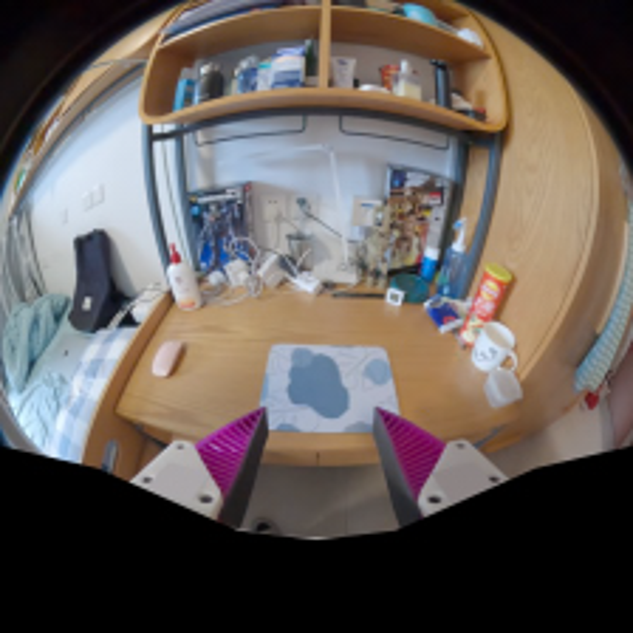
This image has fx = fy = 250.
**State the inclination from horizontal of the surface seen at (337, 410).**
1 degree

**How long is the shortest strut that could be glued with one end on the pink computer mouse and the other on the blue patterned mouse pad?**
216 millimeters

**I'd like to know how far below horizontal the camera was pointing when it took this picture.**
40 degrees

